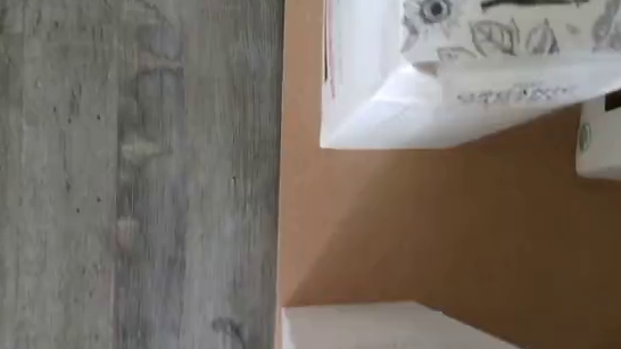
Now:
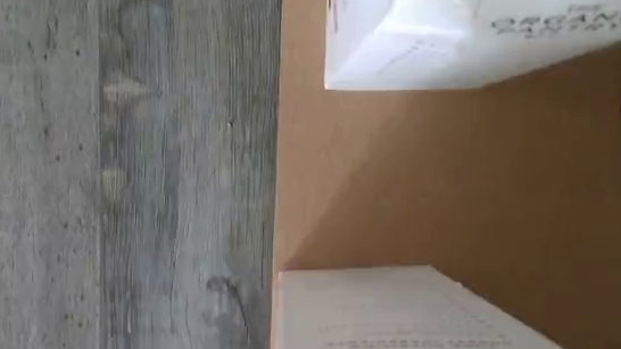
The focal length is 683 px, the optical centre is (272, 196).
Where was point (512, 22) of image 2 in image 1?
[472, 95]
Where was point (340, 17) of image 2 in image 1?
[337, 88]
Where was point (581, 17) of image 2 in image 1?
[523, 92]
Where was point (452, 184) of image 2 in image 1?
[431, 230]
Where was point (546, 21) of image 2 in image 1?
[498, 94]
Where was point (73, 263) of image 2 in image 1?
[89, 305]
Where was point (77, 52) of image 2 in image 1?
[98, 117]
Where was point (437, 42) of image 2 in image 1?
[417, 109]
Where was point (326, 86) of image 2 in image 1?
[323, 146]
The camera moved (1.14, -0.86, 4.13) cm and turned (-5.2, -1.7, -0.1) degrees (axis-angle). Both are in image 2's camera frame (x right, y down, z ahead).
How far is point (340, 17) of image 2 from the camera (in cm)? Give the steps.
Same point in image 1: (337, 88)
Lens distortion: small
Corrected for the turn = (337, 88) rotated by (5.2, 1.7, 0.1) degrees = (359, 23)
Parallax in x = 359 - 340 = 19 px
Pixels from centre = 359 - 272 = 87 px
Depth = (focal length * move right - pixels from centre * move ahead) / parallax = (683 * 1.14 - 87 * 4.13) / 19 = (778.62 - 359.31) / 19 = 419.31 / 19 = 22.1 cm
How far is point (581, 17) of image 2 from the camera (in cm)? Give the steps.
Same point in image 1: (523, 92)
Lens distortion: small
Corrected for the turn = (523, 92) rotated by (5.2, 1.7, 0.1) degrees = (551, 26)
Parallax in x = 551 - 581 = -30 px
Pixels from centre = 551 - 272 = 279 px
Depth = (focal length * move right - pixels from centre * move ahead) / parallax = (683 * 1.14 - 279 * 4.13) / (-30) = (778.62 - 1152.27) / (-30) = -373.65 / (-30) = 12.5 cm
